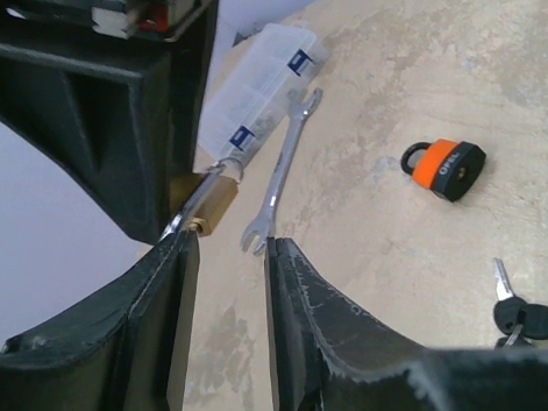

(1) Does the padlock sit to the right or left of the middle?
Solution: right
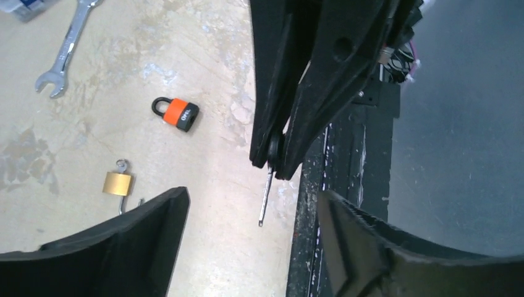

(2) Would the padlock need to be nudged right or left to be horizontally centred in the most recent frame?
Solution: right
